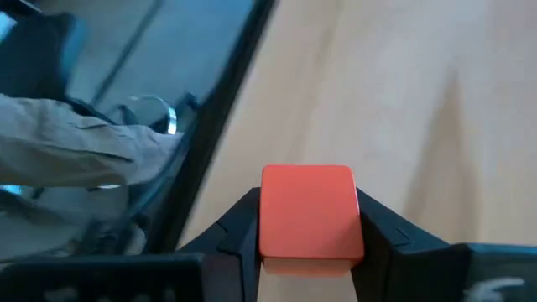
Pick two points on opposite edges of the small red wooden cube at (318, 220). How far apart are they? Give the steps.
Physical size ≈ 3.0 cm
Endpoints: (258, 220), (360, 220)
Size in the image = 360 − 258 = 102 px
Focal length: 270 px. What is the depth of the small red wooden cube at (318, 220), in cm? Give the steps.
Distance from the camera = focal length × physical size ÷ size in the image = 270 × 3.0 ÷ 102 = 7.9 cm
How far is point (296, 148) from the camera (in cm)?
14.9
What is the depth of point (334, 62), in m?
0.17
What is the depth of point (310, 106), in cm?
15.9
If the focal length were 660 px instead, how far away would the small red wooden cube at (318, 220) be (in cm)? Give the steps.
Distance from the camera = focal length × physical size ÷ size in the image = 660 × 3.0 ÷ 102 = 19.4 cm
